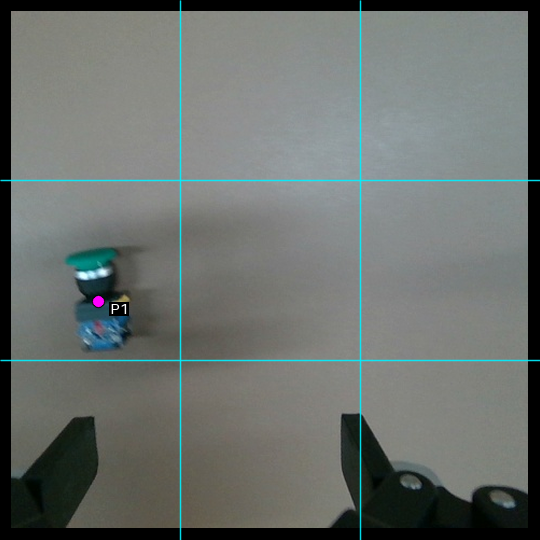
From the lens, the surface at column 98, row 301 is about 13.1 inches away.
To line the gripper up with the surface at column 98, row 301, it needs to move 4.2 inches left.
